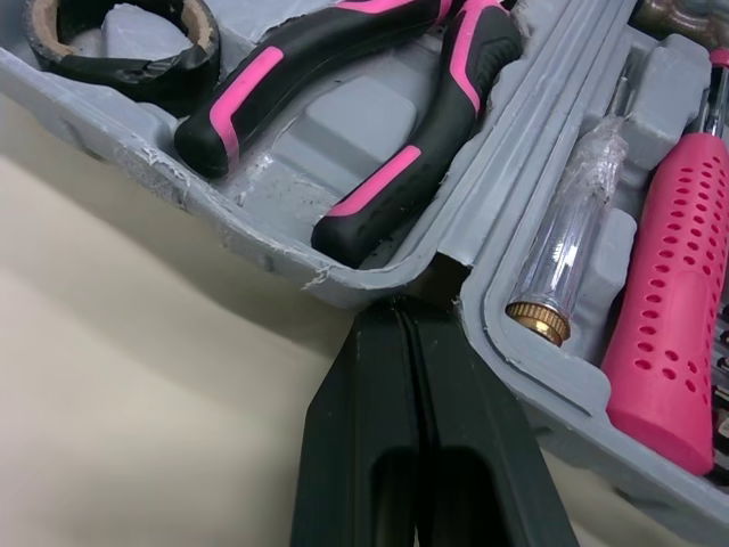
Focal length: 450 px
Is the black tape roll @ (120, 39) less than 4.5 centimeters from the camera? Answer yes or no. no
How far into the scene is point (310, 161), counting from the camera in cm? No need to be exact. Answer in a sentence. The distance between the lens and point (310, 161) is 11 centimeters.
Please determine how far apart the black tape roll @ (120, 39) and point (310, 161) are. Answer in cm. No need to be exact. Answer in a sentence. The real-world distance between the black tape roll @ (120, 39) and point (310, 161) is approximately 5 centimeters.
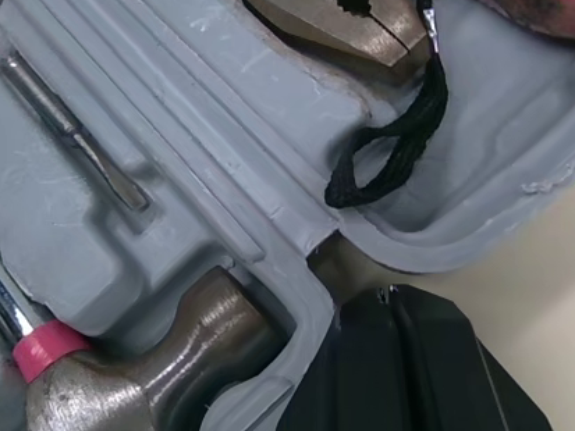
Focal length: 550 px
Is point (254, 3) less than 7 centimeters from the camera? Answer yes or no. no
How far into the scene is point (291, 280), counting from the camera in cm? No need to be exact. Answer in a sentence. The distance between the lens and point (291, 280) is 9 centimeters.
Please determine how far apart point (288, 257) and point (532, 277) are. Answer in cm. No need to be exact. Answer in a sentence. The real-world distance between point (288, 257) and point (532, 277) is approximately 5 centimeters.
